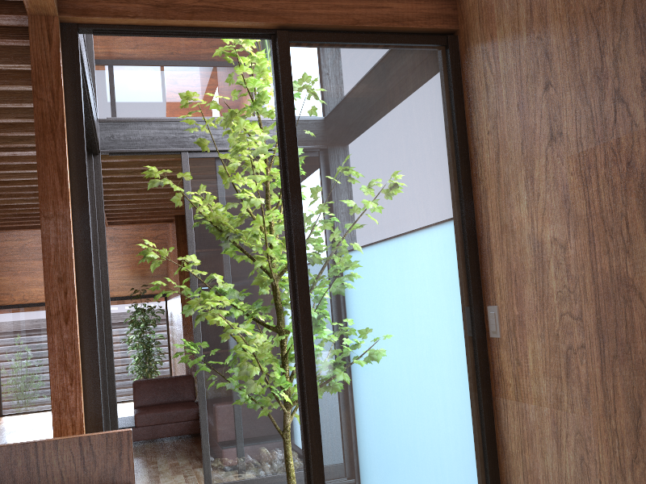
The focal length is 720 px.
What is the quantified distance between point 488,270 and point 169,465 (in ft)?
12.8

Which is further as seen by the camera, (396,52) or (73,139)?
(396,52)

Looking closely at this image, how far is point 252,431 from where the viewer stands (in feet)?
15.3

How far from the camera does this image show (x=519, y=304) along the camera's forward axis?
2629 mm

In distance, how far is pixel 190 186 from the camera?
15.6 ft

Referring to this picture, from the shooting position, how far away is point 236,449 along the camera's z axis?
15.2 feet

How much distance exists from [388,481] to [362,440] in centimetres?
19

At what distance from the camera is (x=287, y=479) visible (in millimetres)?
3680

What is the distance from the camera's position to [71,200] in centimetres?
257

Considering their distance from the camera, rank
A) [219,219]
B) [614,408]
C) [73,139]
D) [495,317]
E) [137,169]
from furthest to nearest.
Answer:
[137,169] → [219,219] → [495,317] → [73,139] → [614,408]

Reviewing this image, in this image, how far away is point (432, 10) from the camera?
2.96 m

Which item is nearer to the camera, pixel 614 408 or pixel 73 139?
pixel 614 408

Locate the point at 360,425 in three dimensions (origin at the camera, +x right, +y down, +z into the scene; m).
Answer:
(0.14, 0.71, 2.73)

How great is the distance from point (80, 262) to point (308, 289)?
83 cm

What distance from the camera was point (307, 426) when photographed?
269 centimetres

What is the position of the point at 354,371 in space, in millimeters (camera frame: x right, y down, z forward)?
(120, 501, 2751)

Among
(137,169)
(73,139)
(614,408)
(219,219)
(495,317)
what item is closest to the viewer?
(614,408)

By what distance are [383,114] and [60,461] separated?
1.80 metres

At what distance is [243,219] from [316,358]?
123cm

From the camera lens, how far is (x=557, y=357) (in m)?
2.41

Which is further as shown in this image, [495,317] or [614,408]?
[495,317]

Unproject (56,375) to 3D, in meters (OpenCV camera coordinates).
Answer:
(-0.91, 0.45, 2.44)

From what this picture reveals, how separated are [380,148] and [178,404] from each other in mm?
5019
